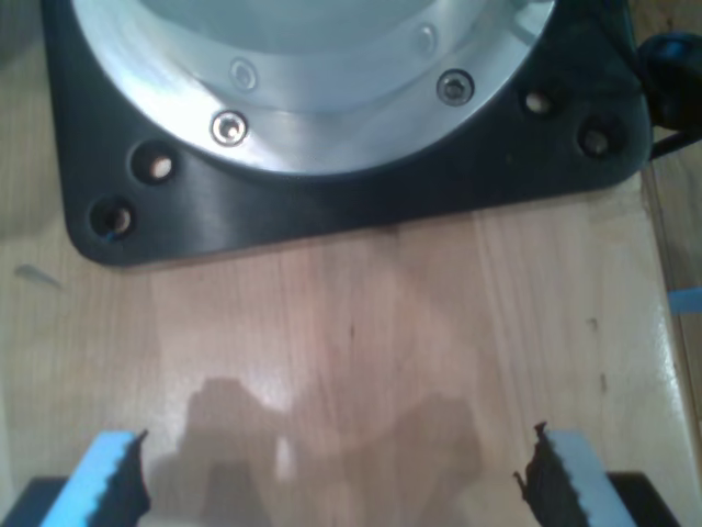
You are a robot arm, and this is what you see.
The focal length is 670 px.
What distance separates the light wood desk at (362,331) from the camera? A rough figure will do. 7 inches
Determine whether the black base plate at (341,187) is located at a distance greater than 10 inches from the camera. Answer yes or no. no
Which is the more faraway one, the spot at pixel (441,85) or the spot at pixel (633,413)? the spot at pixel (633,413)
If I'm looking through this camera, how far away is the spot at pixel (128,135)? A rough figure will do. 7 inches
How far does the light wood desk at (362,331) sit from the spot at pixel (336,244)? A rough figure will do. 1 inch
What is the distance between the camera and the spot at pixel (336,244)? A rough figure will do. 7 inches
